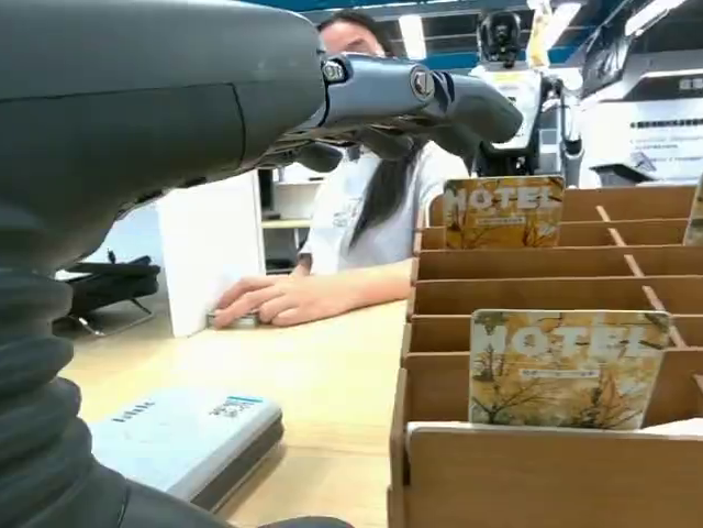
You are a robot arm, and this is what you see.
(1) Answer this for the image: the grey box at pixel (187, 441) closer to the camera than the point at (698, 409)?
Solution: No.
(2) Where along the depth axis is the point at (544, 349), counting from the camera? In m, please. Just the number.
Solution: 0.130
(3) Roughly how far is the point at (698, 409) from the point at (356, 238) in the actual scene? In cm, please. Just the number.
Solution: 75.3
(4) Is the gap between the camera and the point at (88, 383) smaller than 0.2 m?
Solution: No.
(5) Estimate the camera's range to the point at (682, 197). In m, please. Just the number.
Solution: 0.237
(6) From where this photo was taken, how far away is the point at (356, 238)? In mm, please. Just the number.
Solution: 881
